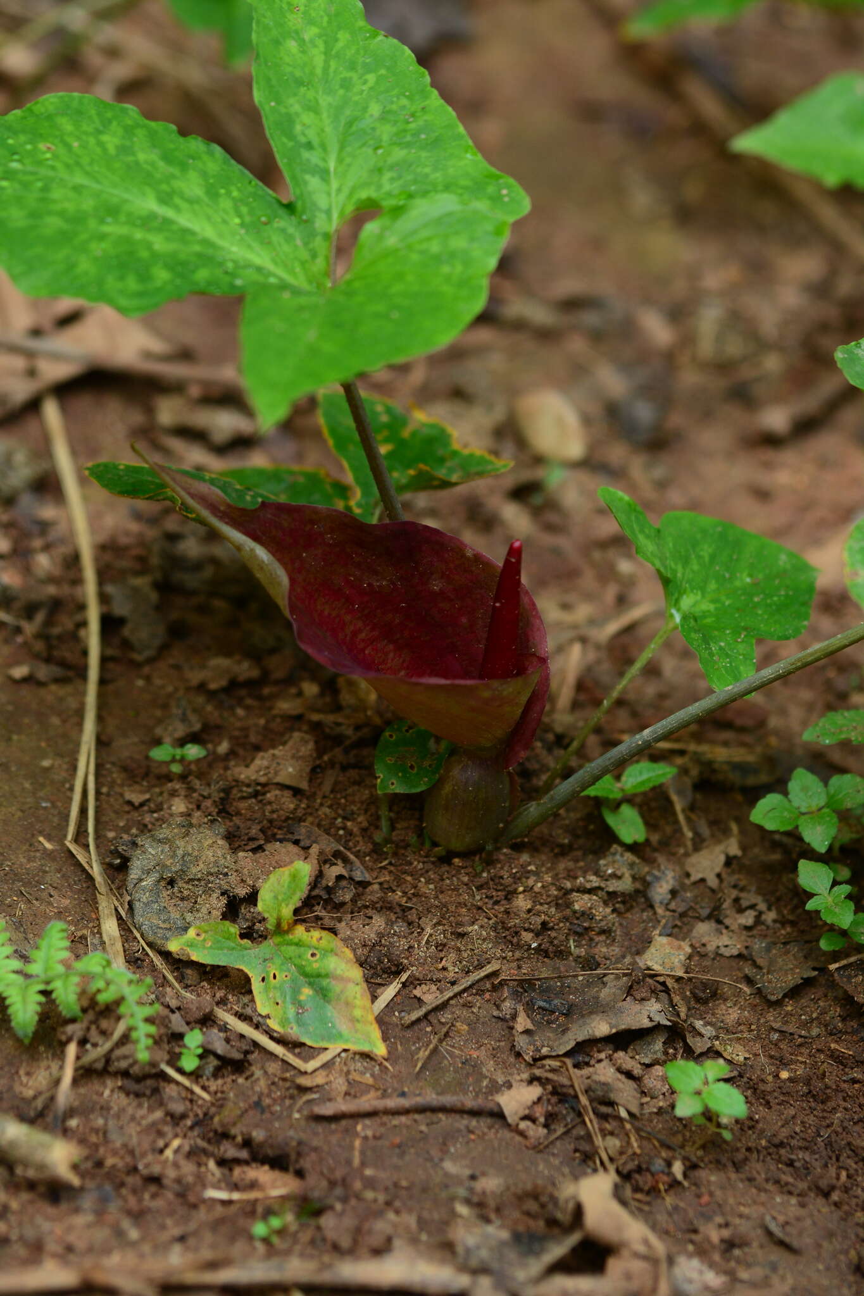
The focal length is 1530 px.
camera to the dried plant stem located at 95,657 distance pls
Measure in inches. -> 16.3 in
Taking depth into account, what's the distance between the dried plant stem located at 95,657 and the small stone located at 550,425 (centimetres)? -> 19.2 cm
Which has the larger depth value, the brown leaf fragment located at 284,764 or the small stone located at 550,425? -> the small stone
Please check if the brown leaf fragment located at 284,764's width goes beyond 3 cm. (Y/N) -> N
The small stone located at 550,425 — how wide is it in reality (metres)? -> 0.021 m
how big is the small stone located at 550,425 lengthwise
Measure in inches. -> 1.2 in
